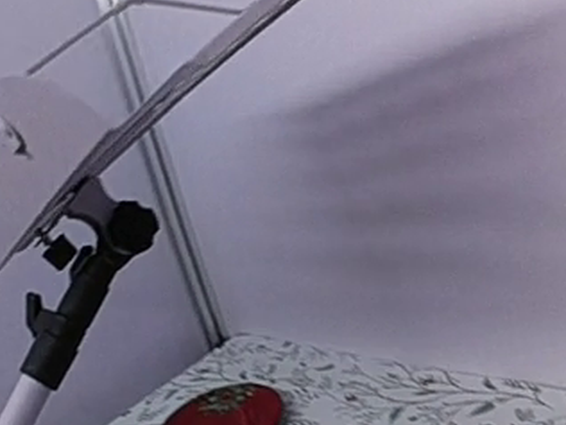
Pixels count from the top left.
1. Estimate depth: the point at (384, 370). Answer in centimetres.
74.3
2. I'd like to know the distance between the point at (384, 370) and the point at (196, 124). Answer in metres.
0.420
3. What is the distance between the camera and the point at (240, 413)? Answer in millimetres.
721
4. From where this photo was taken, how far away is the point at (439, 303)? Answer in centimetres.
67.1
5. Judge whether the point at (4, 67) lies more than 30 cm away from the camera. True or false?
True.
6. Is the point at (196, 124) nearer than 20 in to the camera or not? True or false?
False.
